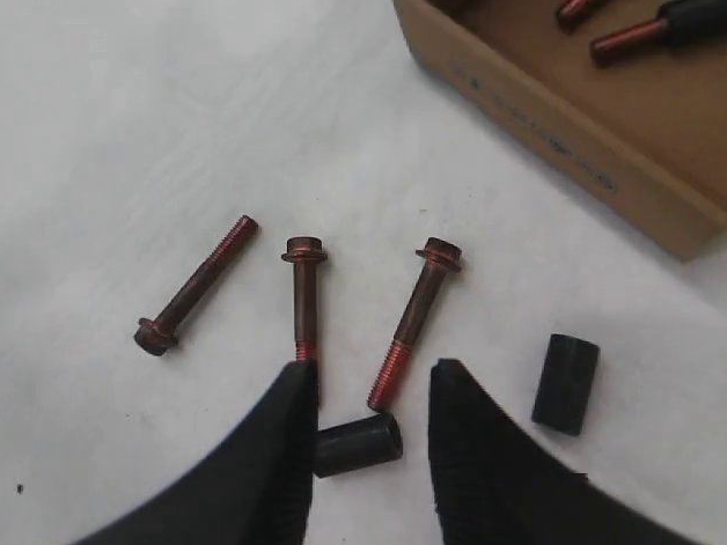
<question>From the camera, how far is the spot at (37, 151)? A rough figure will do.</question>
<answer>31 cm</answer>
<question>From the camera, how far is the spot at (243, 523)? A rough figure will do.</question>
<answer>7 cm</answer>
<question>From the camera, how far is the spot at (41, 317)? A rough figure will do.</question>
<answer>28 cm</answer>
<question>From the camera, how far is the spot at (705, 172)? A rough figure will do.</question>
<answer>22 cm</answer>
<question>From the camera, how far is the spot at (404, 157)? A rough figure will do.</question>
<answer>26 cm</answer>
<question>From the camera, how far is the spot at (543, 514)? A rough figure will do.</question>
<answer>7 cm</answer>
